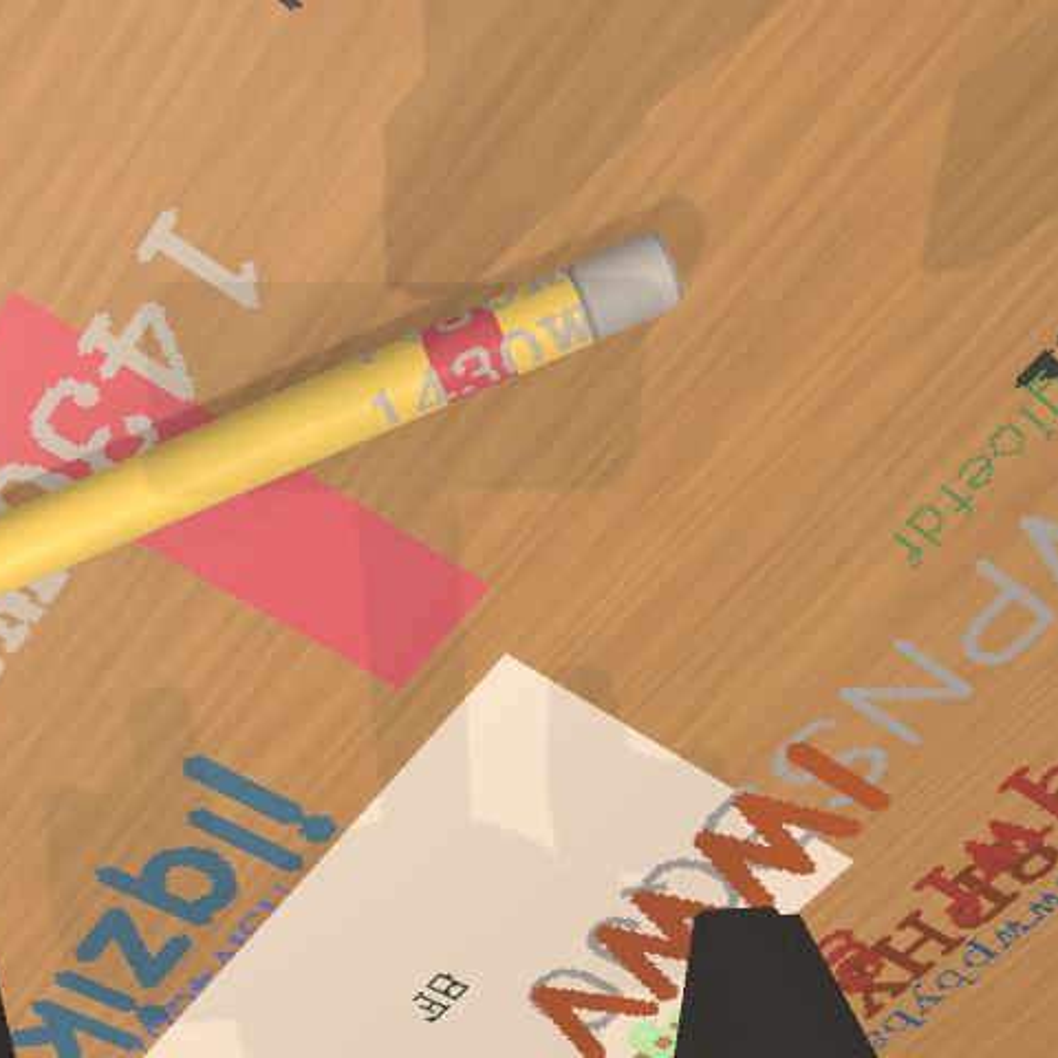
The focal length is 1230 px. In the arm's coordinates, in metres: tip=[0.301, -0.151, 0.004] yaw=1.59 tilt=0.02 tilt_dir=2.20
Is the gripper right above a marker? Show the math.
Marker: pixel (287, 430)
Going straight down, the gripper lands at: (316, 511)
Gap right in the image ≈ -0.004 m
Gap up in the image ≈ 0.018 m
Image right, in the arm's axes = (cos(yaw), sin(yaw)) = (cos(1.59), sin(1.59)) = (-0.019, 1.000)
Image up, in the arm's axes = (-sin(yaw), cos(yaw)) = (-1.000, -0.019)
Move = gap right · image right + gap up · image up = -0.004 · (-0.019, 1.000) + 0.018 · (-1.000, -0.019) = (-0.018, -0.004) m
Target = tip + move = (0.301, -0.151) + (-0.018, -0.004) = (0.283, -0.155) m
Distance to move = √((-0.018)² + (-0.004)²) = 0.018 m
Lined up (within 0.02 m)? 0.018 < 0.02, so yes
